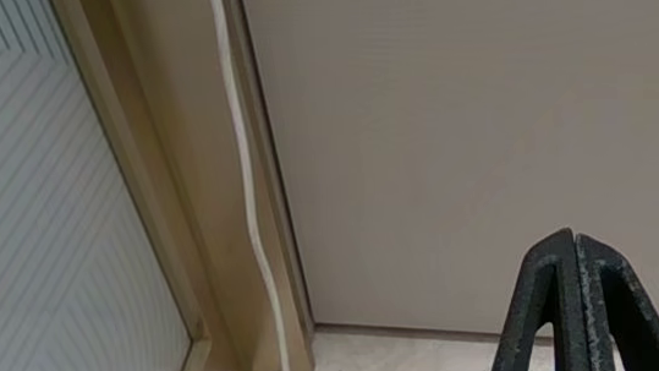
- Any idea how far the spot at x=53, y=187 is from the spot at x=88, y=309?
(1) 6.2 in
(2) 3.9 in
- (2) 3.9 in
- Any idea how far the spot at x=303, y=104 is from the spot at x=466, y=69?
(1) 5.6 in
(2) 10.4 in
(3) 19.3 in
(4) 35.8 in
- (1) 5.6 in
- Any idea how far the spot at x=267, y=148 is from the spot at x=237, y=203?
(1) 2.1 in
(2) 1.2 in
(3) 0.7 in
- (1) 2.1 in
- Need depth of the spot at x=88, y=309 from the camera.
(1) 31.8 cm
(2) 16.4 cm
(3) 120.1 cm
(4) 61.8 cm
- (4) 61.8 cm
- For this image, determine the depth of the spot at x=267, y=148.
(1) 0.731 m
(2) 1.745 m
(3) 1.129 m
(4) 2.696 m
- (1) 0.731 m
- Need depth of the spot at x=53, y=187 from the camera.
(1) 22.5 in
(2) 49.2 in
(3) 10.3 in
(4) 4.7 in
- (1) 22.5 in
